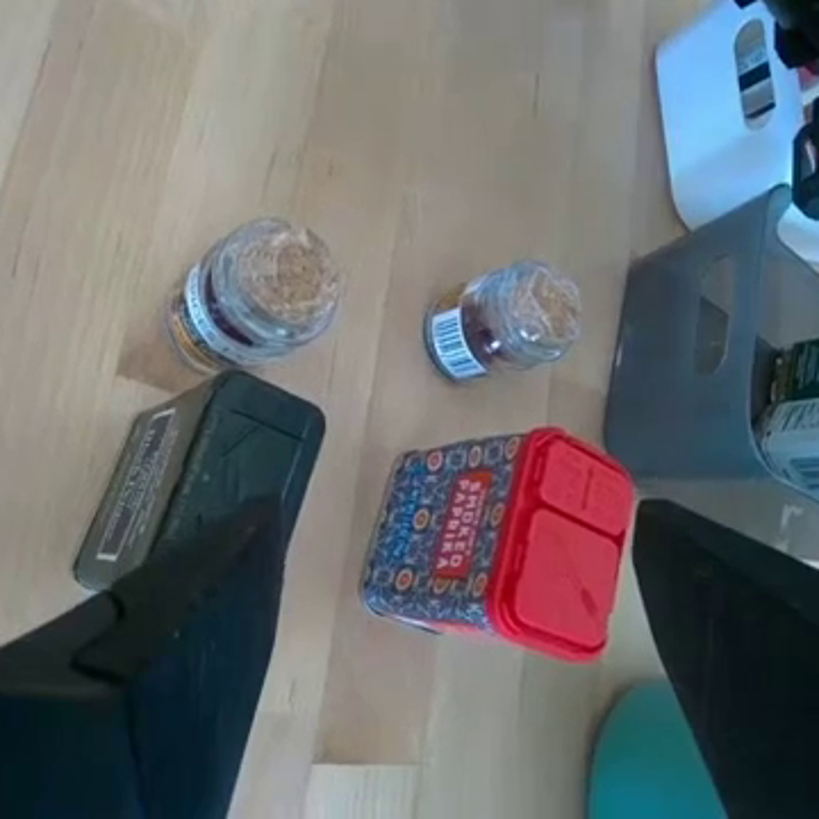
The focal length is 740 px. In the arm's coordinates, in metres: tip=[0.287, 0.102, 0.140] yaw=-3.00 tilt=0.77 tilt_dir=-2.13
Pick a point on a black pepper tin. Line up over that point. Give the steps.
Black pepper tin: pixel (167, 492)
Where the gripper would land: (178, 544)
Error right in the picture ≈ -0.024 m
Error up in the picture ≈ 0.010 m
Picture right, in the arm's axes = (cos(yaw), sin(yaw)) = (cos(-3.00), sin(-3.00)) = (-0.990, -0.141)
Picture up, in the arm's axes = (-sin(yaw), cos(yaw)) = (0.141, -0.990)
Move = error right × picture right + error up × picture up = -0.024 × (-0.990, -0.141) + 0.010 × (0.141, -0.990) = (0.025, -0.007) m
New position = tip + move = (0.287, 0.102) + (0.025, -0.007) = (0.312, 0.095) m
Length of the move = √(0.025² + (-0.007)²) = 0.026 m
Lined up before the move (within 0.02 m)? 0.026 ≥ 0.02, so no
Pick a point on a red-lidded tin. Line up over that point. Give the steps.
Red-lidded tin: pixel (494, 535)
Where the gripper would land: (178, 544)
Error right in the picture ≈ 0.078 m
Error up in the picture ≈ 0.002 m
Picture right, in the arm's axes = (cos(yaw), sin(yaw)) = (cos(-3.00), sin(-3.00)) = (-0.990, -0.141)
Picture up, in the arm's axes = (-sin(yaw), cos(yaw)) = (0.141, -0.990)
Move = error right × picture right + error up × picture up = 0.078 × (-0.990, -0.141) + 0.002 × (0.141, -0.990) = (-0.077, -0.013) m
New position = tip + move = (0.287, 0.102) + (-0.077, -0.013) = (0.210, 0.089) m
Length of the move = √((-0.077)² + (-0.013)²) = 0.078 m
Lined up before the move (within 0.02 m)? 0.078 ≥ 0.02, so no
